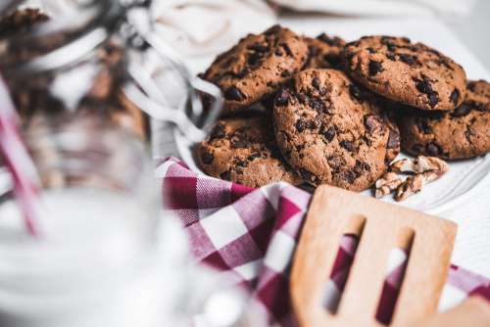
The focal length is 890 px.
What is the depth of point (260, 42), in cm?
50.8
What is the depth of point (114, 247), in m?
0.336
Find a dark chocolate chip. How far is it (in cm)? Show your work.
Location: (427, 90)
Edges: (416, 78), (436, 104)
Apparent size = sqrt((436 - 416)^2 + (104 - 78)^2) = 33 px
Actual size: about 1.7 cm
Distance from the camera = focal length * actual size / apparent size = 890 * 1.7 / 33 = 45.8 cm
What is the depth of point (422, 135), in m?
0.490
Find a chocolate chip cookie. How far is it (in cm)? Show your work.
Location: (406, 71)
Edges: (344, 51), (465, 92)
Apparent size = sqrt((465 - 344)^2 + (92 - 51)^2) = 128 px
Actual size: about 6.8 cm
Distance from the camera = focal length * actual size / apparent size = 890 * 6.8 / 128 = 47.3 cm
